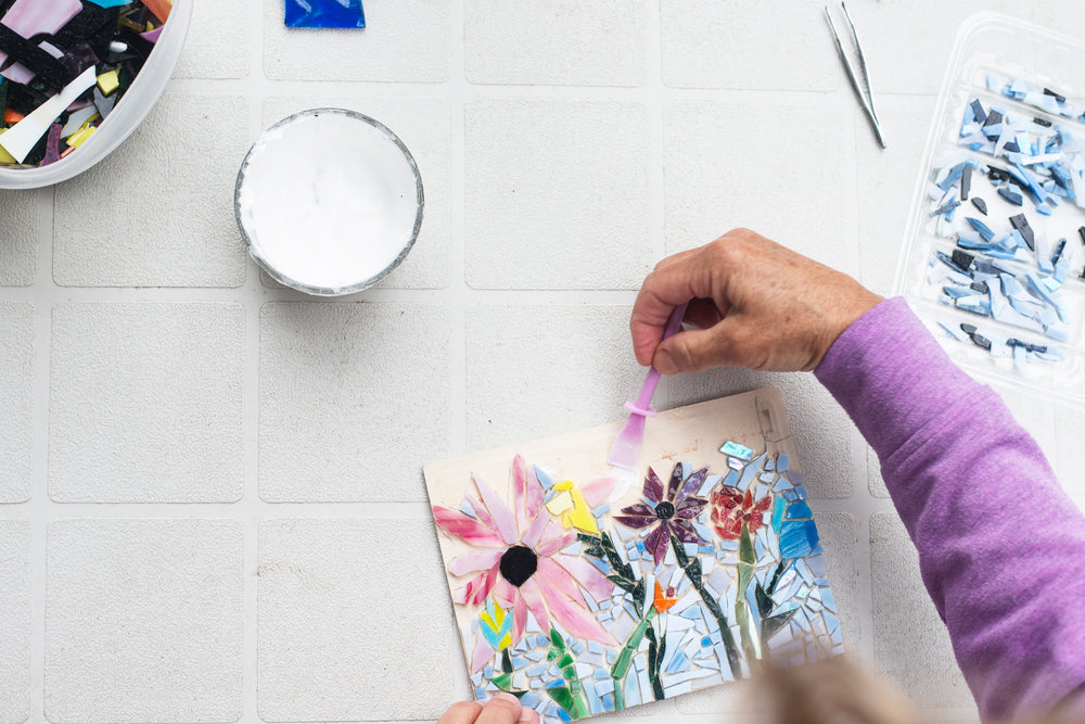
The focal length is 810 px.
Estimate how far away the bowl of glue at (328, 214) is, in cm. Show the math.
Opposite edges: (234, 202), (424, 202)
Physical size parallel to the image plane ~ 14.7 cm
Size in pixels = 424 - 234 = 190 px
Depth = focal length * physical size / size in pixels = 810 * 14.7 / 190 = 62.7 cm
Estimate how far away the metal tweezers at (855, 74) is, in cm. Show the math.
Opposite edges: (831, 6), (884, 149)
Physical size parallel to the image plane ~ 12.9 cm
Size in pixels = sqrt((884 - 831)**2 + (149 - 6)**2) = 153 px
Depth = focal length * physical size / size in pixels = 810 * 12.9 / 153 = 68.3 cm
